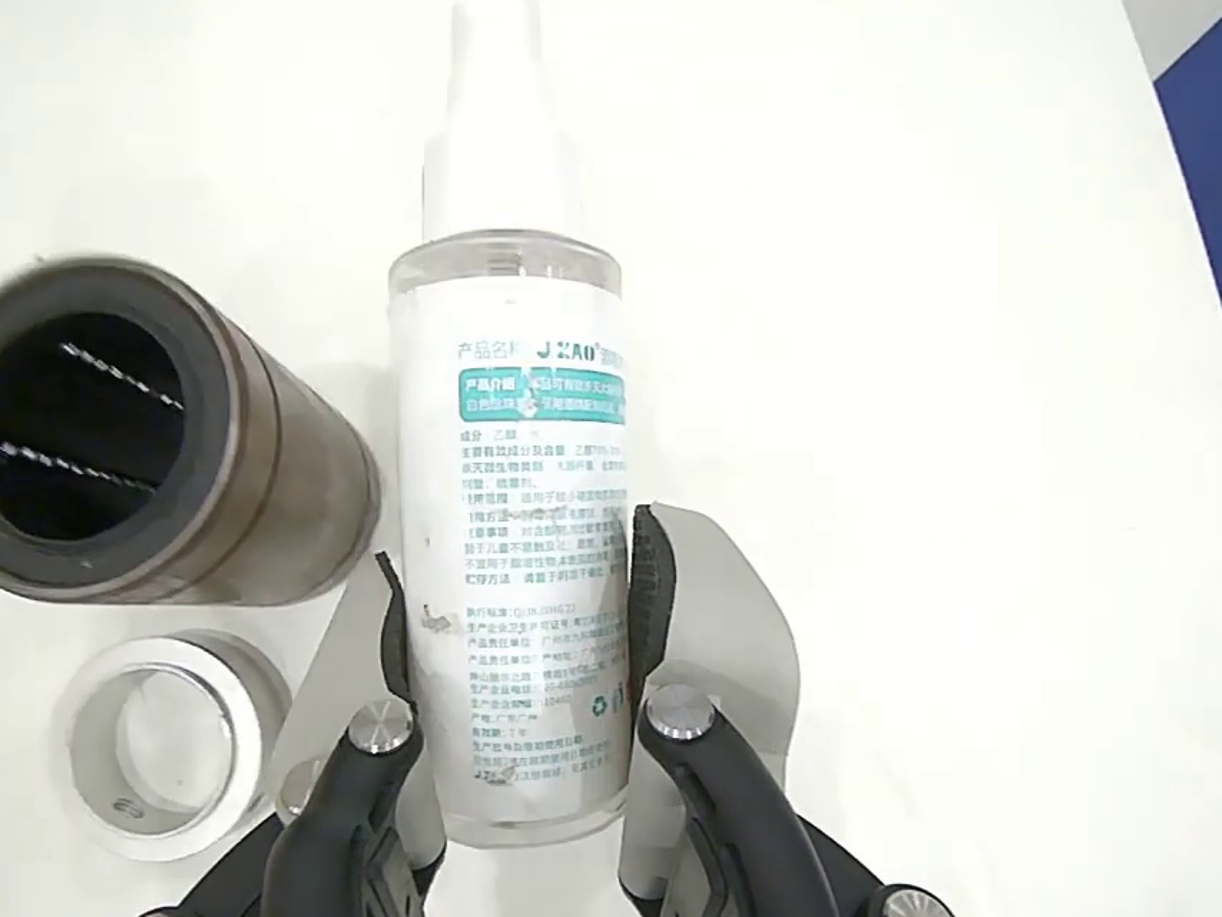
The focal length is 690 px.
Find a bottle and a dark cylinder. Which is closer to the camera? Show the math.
Bottle: pixel (506, 315), depth ≈ 9.3 cm
Dark cylinder: pixel (111, 442), depth ≈ 12.7 cm
Comparison: 9.3 < 12.7
Closer to the camera: bottle
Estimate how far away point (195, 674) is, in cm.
15.3
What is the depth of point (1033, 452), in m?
0.167
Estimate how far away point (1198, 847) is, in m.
0.158
